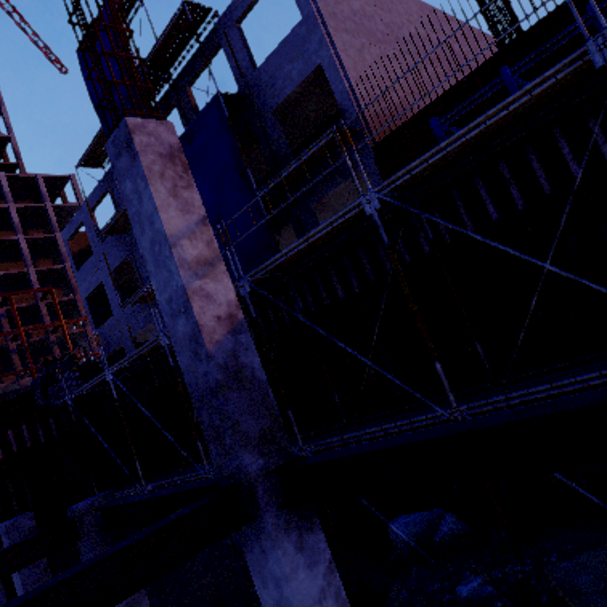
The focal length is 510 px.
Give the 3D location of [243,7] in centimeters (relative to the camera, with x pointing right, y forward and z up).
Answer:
(-228, 1933, 1126)

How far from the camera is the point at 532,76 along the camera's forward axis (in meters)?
12.5

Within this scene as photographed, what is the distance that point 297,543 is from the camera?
208 inches

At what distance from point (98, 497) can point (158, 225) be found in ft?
18.4

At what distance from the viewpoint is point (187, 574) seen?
14502mm

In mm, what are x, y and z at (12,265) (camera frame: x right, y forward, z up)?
(-34188, 61888, 4517)

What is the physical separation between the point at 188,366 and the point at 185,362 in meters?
0.07

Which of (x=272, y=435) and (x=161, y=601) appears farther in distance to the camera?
(x=161, y=601)

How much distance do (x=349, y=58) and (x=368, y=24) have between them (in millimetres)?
3053

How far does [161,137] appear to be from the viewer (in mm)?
5988

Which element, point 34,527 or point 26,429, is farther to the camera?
point 26,429

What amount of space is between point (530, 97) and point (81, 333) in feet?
204

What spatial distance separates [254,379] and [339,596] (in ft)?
7.87

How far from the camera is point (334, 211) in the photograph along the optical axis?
22.0 m

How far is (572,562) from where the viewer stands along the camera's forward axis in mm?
1405

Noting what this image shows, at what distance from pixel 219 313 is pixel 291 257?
6.03 m

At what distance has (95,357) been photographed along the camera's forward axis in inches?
2368

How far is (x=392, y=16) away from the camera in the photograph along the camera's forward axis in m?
20.8

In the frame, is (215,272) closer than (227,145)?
Yes

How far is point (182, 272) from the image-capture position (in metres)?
5.53

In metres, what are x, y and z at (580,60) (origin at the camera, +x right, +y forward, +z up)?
(3.48, 6.23, 3.06)

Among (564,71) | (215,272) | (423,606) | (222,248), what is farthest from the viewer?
(222,248)

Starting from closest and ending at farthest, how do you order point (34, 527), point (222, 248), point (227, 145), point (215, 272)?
1. point (215, 272)
2. point (34, 527)
3. point (227, 145)
4. point (222, 248)
